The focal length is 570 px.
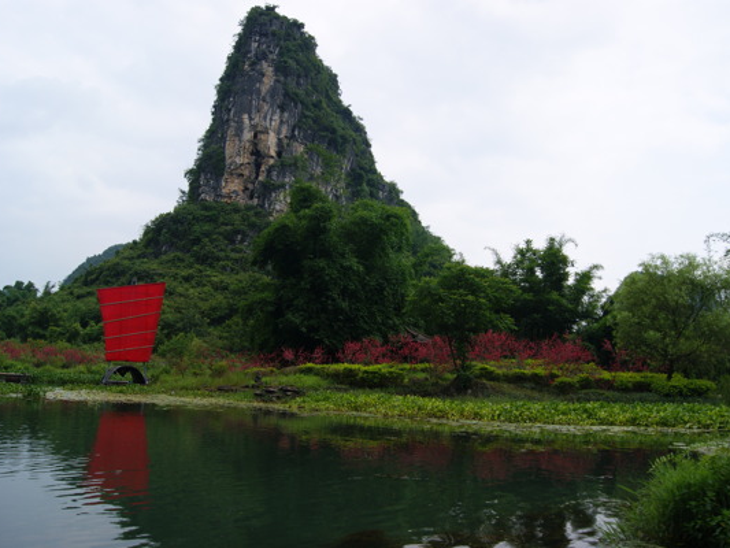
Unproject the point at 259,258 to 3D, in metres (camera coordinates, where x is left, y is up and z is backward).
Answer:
(5.11, 0.76, -27.70)

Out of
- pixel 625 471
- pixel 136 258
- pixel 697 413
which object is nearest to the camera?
pixel 625 471

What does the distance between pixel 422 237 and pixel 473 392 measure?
57.7 metres

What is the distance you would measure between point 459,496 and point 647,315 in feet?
54.3

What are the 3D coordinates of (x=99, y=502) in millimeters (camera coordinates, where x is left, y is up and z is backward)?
(2736, -2348, -5900)

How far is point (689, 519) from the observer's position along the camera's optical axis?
467 cm

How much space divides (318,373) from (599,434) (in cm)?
1163

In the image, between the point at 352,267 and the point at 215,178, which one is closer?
the point at 352,267

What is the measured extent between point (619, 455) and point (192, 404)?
11353mm

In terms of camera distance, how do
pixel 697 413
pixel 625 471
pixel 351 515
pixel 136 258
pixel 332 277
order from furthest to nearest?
1. pixel 136 258
2. pixel 332 277
3. pixel 697 413
4. pixel 625 471
5. pixel 351 515

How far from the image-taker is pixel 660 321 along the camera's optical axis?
1986cm

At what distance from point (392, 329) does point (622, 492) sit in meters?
21.0

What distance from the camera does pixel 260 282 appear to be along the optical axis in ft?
93.8

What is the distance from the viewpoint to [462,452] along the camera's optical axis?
9053 mm

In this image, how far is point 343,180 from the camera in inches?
2978

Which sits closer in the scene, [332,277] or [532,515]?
[532,515]

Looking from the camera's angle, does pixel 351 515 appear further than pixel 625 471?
No

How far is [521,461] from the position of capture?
8.51 m

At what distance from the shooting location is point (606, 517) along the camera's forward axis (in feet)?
18.8

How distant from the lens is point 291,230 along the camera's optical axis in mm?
26725

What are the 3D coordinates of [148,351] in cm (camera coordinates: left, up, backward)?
(882, -316, -2335)

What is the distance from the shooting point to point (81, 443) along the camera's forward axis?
9.35m

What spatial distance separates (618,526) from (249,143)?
225ft
